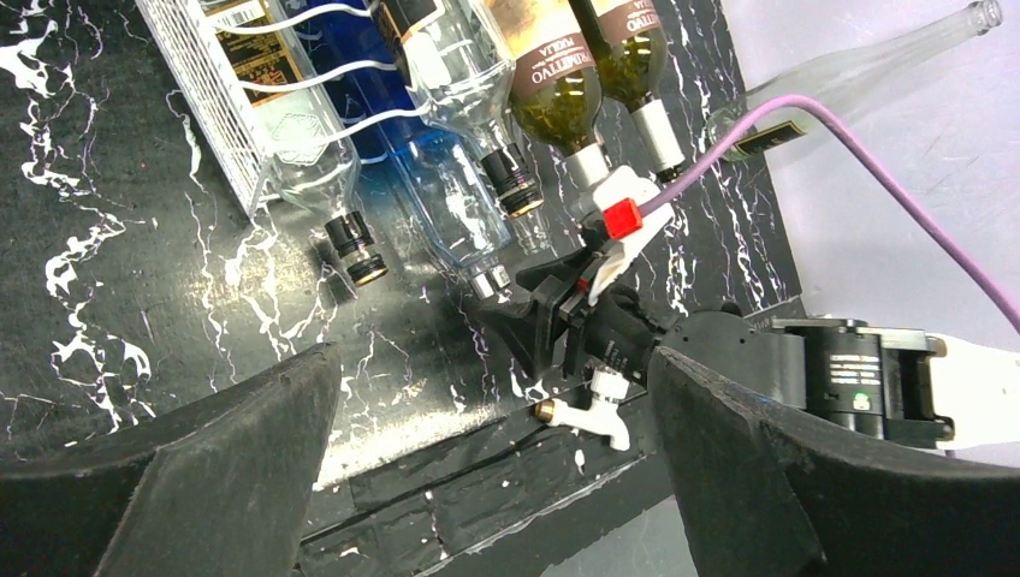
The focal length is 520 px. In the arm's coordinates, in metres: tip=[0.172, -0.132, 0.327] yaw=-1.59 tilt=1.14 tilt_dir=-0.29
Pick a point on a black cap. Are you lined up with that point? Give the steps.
Black cap: at (515, 183)
Going straight down, the gripper lands at: (298, 377)
Gap right in the image ≈ 0.107 m
Gap up in the image ≈ 0.133 m
Image right, in the arm's axes = (cos(yaw), sin(yaw)) = (cos(-1.59), sin(-1.59)) = (-0.019, -1.000)
Image up, in the arm's axes = (-sin(yaw), cos(yaw)) = (1.000, -0.019)
Move = gap right × image right + gap up × image up = 0.107 × (-0.019, -1.000) + 0.133 × (1.000, -0.019) = (0.131, -0.110) m
New position = tip + move = (0.172, -0.132) + (0.131, -0.110) = (0.303, -0.242) m
Length of the move = √(0.131² + (-0.110)²) = 0.171 m
Lined up (within 0.02 m)? 0.171 ≥ 0.02, so no
